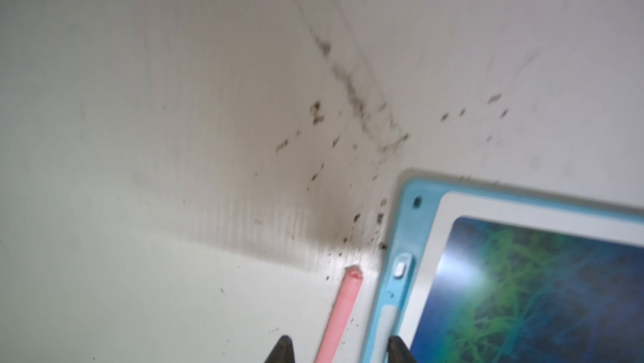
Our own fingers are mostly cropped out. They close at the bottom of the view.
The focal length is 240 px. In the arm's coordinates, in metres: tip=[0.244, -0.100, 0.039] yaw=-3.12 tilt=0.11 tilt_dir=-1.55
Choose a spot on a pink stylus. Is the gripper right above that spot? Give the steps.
Pink stylus: at (353, 278)
Where the gripper would land: (341, 297)
Offset right in the image ≈ 0.006 m
Offset up in the image ≈ 0.012 m
Image right, in the arm's axes = (cos(yaw), sin(yaw)) = (cos(-3.12), sin(-3.12)) = (-1.000, -0.022)
Image up, in the arm's axes = (-sin(yaw), cos(yaw)) = (0.022, -1.000)
Move = offset right * image right + offset up * image up = 0.006 * (-1.000, -0.022) + 0.012 * (0.022, -1.000) = (-0.006, -0.012) m
Goal = tip + move = (0.244, -0.100) + (-0.006, -0.012) = (0.238, -0.112) m
Distance to move = sqrt((-0.006)^2 + (-0.012)^2) = 0.013 m
Lined up (within 0.02 m)? 0.013 < 0.02, so yes
